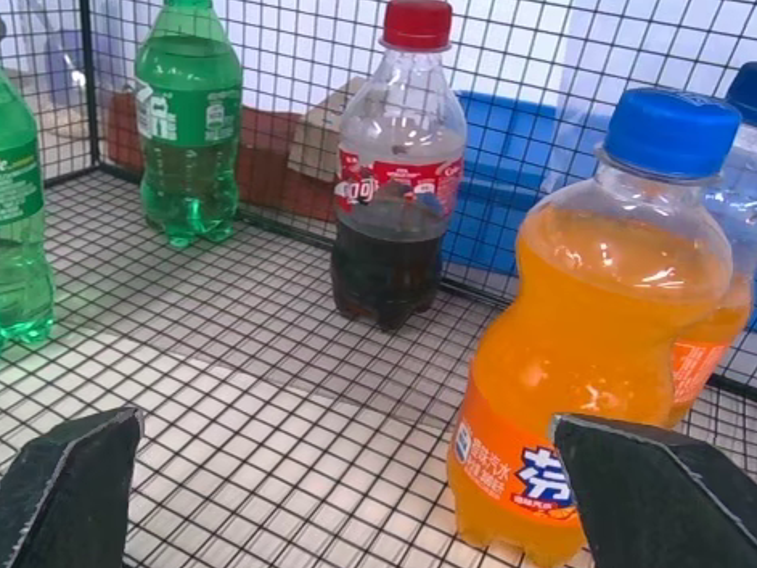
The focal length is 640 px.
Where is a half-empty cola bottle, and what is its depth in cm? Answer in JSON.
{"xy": [402, 168], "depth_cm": 31.3}
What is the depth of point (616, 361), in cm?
19.0
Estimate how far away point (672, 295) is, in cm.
17.7
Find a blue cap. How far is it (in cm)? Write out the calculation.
Location: (672, 132)
Endpoints: (662, 174), (681, 93)
Apparent size = √((681 - 662)² + (174 - 93)²) = 83 px
True size ≈ 2.2 cm
Distance = focal length × true size / apparent size = 640 × 2.2 / 83 = 17.0 cm
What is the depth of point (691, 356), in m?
0.26
